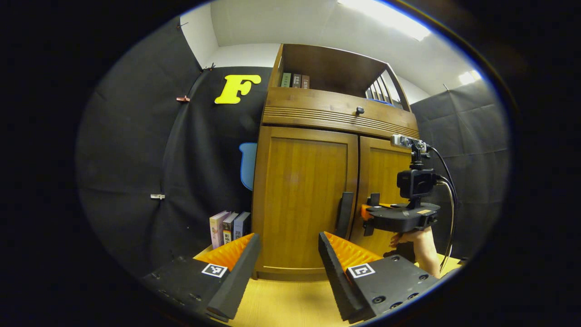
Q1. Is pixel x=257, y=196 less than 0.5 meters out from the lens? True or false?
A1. true

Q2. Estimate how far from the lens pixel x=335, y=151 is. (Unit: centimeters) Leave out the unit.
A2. 37.8

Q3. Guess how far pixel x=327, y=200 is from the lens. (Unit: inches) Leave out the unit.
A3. 14.5

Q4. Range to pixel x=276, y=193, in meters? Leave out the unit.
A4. 0.363

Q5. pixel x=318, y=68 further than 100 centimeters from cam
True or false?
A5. false

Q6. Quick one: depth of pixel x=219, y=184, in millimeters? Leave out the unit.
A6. 750

